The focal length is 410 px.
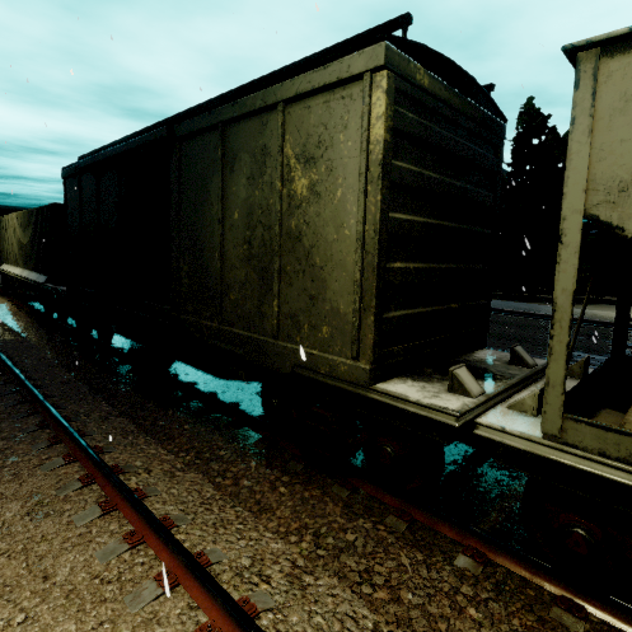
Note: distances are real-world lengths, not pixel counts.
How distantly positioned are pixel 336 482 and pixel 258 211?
3604 millimetres

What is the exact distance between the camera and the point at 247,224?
5.56 meters

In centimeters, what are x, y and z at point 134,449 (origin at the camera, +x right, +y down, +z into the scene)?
(-257, 187, 598)

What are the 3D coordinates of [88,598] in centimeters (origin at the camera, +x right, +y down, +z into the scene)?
(-182, 225, 345)

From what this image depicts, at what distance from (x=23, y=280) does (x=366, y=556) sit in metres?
17.7

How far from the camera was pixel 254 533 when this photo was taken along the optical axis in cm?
434

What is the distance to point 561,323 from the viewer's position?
9.65ft

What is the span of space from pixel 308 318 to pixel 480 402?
2079 millimetres

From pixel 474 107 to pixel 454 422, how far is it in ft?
13.2

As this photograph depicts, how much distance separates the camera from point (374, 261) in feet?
13.3

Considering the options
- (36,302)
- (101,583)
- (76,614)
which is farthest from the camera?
(36,302)

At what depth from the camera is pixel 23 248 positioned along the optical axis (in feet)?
57.0

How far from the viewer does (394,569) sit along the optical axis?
3.82 m

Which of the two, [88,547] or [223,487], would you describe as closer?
[88,547]

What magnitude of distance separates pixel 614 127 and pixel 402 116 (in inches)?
78.1

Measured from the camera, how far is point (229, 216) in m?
5.86

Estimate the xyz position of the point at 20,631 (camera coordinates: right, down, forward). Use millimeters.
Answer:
(-2142, 2283, 3172)

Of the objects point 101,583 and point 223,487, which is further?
point 223,487

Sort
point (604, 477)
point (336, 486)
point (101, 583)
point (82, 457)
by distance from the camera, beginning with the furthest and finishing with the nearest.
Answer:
point (82, 457) > point (336, 486) > point (101, 583) > point (604, 477)

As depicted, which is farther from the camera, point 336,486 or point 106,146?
point 106,146

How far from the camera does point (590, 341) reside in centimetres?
1619

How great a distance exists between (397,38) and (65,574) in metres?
5.71

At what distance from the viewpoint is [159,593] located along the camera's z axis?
346 cm
